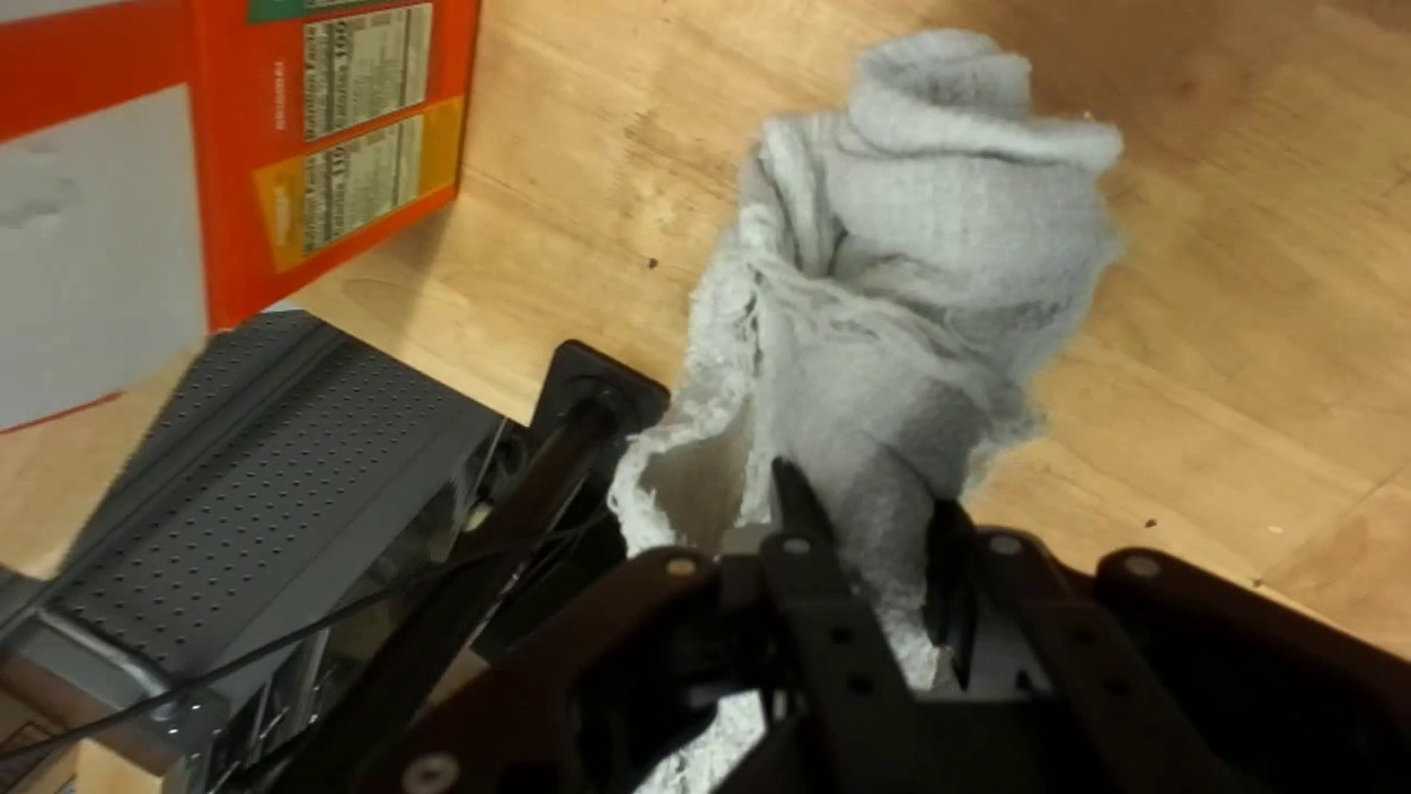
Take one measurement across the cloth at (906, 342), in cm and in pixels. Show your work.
Actual span ≈ 6.6 cm
Edge pixels: (713, 257), (1024, 394)
Span in pixels = sqrt((1024 - 713)^2 + (394 - 257)^2) = 340 px
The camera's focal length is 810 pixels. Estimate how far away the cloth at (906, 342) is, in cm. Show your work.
Distance = focal length * actual span / span in pixels = 810 * 6.6 / 340 = 15.7 cm
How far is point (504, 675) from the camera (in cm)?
9.6
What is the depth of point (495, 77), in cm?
40.8
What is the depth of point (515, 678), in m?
0.096
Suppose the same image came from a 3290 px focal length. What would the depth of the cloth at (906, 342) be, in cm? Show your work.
Distance = focal length * actual span / span in pixels = 3290 * 6.6 / 340 = 63.9 cm
